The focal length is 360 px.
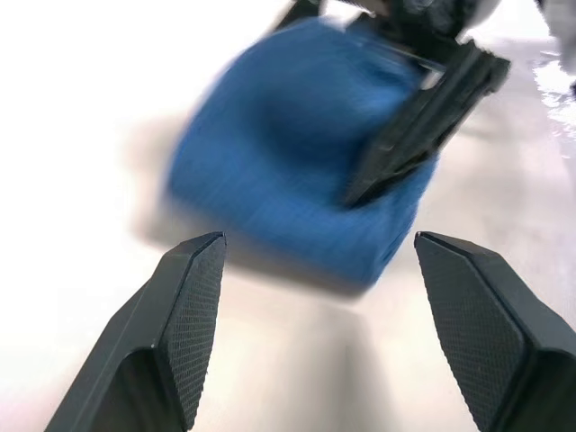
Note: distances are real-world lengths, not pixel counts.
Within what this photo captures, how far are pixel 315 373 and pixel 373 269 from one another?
0.039 metres

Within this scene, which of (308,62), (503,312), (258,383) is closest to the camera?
(503,312)

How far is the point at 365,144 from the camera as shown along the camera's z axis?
0.409 ft

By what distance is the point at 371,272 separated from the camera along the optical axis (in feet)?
0.391

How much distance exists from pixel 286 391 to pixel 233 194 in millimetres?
62

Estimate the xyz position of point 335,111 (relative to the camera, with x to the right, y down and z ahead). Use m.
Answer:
(0.016, -0.037, 0.122)

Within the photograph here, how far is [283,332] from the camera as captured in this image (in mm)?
108

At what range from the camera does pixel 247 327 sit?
108mm

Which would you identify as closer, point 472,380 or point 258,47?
point 472,380

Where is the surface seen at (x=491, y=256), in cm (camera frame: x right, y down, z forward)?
(4.5, 0.9, 7.8)

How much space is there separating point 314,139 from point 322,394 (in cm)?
8.1

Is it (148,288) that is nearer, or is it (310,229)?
(148,288)

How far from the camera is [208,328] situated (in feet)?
0.287

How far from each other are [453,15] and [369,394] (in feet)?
0.468

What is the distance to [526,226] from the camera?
14.3cm

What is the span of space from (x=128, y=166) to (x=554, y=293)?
6.63 inches

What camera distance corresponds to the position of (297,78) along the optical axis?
12.3 centimetres

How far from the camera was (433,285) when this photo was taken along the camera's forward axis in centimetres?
9.6

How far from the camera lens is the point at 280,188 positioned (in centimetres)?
12.2

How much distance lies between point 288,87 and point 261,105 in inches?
0.44

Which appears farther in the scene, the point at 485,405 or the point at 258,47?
the point at 258,47

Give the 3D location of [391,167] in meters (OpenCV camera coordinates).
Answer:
(0.034, -0.016, 0.118)

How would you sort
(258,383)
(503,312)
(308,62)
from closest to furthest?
(503,312)
(258,383)
(308,62)
